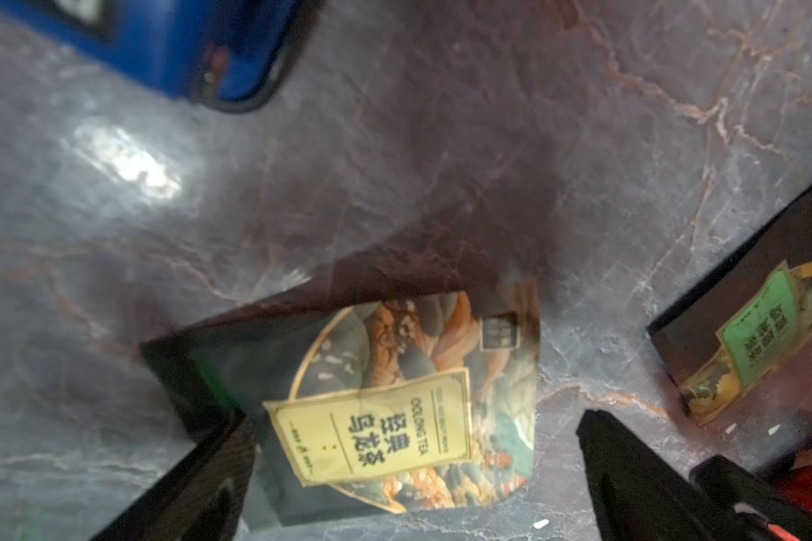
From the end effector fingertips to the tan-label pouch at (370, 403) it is 1.5 centimetres.
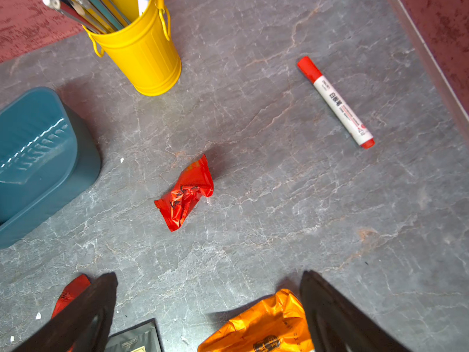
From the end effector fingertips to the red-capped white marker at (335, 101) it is 27.5 centimetres.
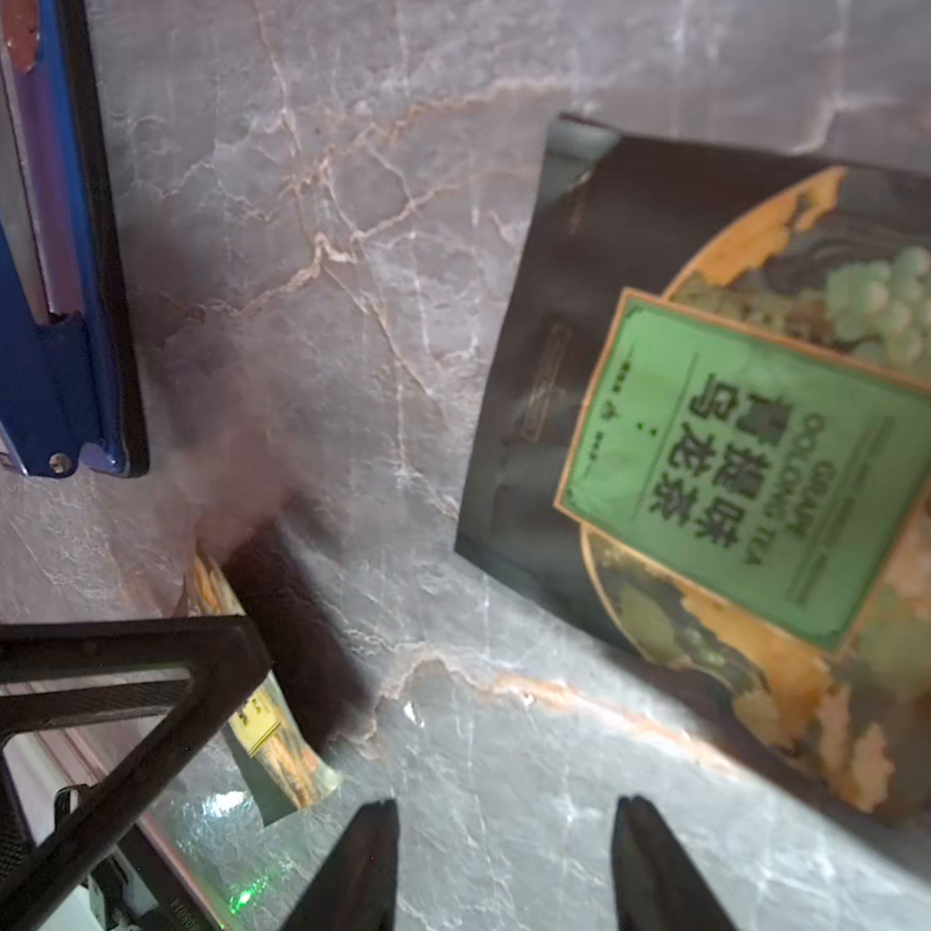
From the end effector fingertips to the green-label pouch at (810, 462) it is 7.1 centimetres.
